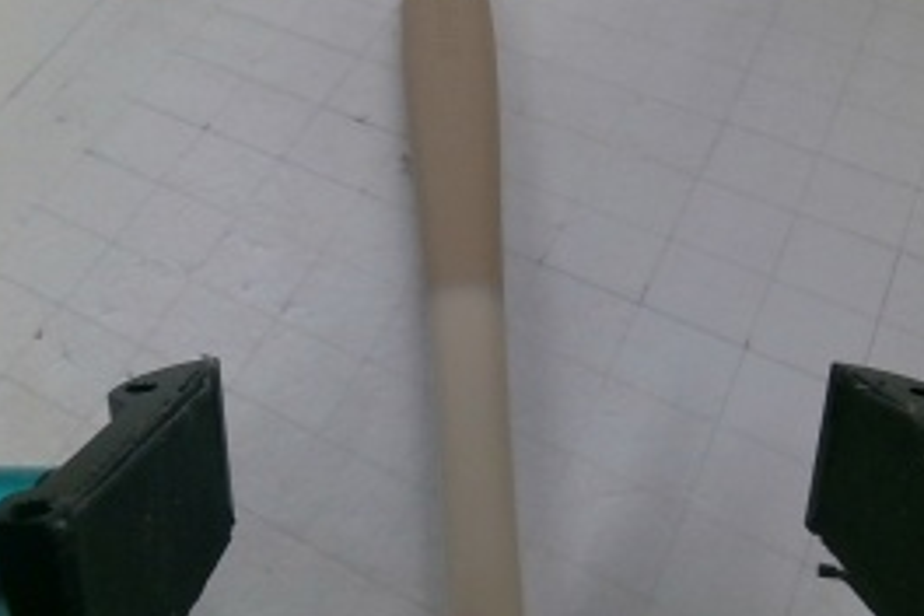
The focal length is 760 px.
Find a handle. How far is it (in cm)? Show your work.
Pixel: (456, 211)
Opposite edges: (430, 370), (504, 365)
Size in the image = sqrt((504 - 430)^2 + (370 - 365)^2) = 74 px
Real size ≈ 1.6 cm
Depth = focal length * real size / size in the image = 760 * 1.6 / 74 = 16.4 cm
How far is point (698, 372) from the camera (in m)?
0.162
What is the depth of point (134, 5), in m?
0.219
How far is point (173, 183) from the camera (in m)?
0.190
